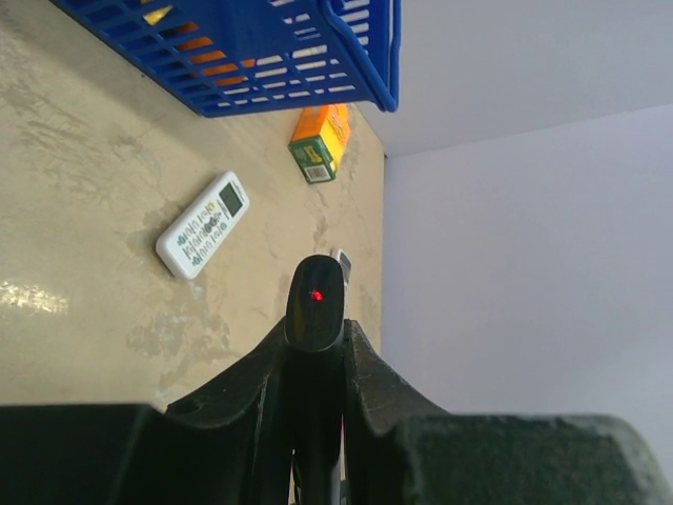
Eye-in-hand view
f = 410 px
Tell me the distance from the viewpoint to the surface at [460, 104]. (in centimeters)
83.0 centimeters
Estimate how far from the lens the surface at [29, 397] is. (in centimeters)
26.7 centimeters
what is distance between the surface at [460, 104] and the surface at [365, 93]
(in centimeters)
55.9 centimeters
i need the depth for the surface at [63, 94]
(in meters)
0.302 meters
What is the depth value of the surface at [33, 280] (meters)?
0.274 meters
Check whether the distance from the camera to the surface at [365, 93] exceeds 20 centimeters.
yes
